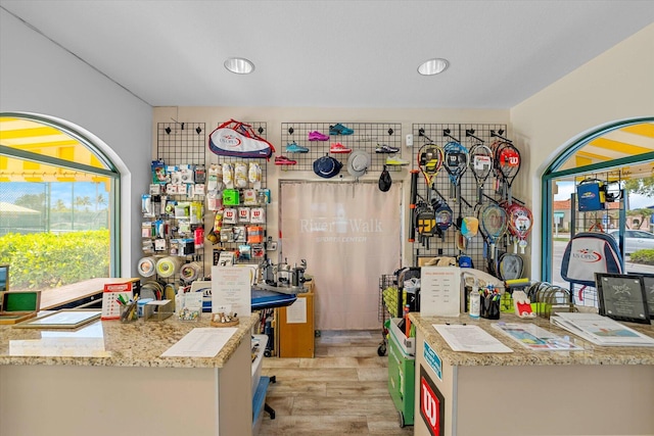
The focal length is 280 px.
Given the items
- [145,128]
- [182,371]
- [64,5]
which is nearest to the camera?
[182,371]

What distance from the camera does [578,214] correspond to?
110 inches

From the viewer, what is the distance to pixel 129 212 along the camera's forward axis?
3244 mm

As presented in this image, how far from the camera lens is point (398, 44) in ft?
7.25

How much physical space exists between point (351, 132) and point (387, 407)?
2.79 m

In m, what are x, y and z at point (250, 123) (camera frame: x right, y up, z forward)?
(-0.94, 1.17, 3.51)

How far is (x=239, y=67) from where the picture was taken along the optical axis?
2559mm

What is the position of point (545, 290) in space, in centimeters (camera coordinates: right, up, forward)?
(145, -48, 190)

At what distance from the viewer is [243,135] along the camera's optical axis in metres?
3.29

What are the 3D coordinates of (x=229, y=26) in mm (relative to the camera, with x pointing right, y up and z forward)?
(-686, 1350, 2002)

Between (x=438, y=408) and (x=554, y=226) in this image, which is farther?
(x=554, y=226)

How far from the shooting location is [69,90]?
241 cm

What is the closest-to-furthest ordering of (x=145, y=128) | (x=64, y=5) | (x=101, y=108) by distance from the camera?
(x=64, y=5)
(x=101, y=108)
(x=145, y=128)

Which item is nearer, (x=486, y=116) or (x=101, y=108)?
(x=101, y=108)

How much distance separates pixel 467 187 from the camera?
11.5 feet

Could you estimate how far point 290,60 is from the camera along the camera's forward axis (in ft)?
8.03

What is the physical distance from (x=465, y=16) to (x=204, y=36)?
1.85m

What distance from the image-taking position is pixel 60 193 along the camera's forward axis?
2584mm

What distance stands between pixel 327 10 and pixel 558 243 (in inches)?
127

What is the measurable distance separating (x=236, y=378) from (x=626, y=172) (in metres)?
3.35

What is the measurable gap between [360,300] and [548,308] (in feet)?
6.98

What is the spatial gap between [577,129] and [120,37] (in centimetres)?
394

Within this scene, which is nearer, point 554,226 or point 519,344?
point 519,344
